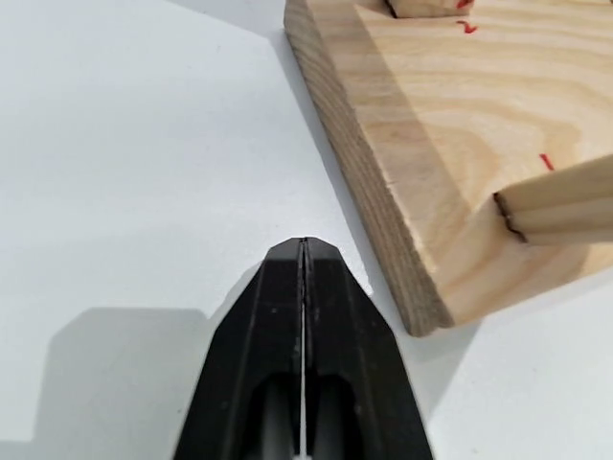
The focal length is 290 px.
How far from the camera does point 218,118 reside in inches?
5.03

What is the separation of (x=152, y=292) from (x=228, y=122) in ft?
0.255

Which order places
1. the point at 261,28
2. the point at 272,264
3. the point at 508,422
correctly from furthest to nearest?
the point at 261,28, the point at 508,422, the point at 272,264

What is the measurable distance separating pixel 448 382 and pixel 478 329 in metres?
0.024

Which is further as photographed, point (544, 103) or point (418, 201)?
point (544, 103)

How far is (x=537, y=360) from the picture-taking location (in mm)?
111

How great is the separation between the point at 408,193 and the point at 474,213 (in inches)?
0.95

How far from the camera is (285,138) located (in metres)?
0.132

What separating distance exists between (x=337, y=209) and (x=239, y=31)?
0.110 meters

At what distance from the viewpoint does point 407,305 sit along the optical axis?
0.104 metres

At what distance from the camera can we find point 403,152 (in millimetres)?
103

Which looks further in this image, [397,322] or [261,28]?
[261,28]

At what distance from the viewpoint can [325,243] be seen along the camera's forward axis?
0.293ft

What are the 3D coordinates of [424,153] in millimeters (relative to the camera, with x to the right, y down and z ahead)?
(43, -30, 104)

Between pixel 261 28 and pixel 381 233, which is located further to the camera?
pixel 261 28

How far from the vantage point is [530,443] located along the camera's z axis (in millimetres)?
100

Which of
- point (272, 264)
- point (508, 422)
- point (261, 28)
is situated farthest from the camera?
point (261, 28)

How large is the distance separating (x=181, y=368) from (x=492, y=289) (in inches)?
4.07

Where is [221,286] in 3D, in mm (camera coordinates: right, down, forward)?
(-30, 17, 103)

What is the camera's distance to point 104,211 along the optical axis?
0.106 metres

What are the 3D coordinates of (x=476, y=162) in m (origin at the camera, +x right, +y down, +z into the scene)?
(0.063, -0.028, 0.107)

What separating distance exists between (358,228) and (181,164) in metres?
0.077

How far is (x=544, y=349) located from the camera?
0.370 feet
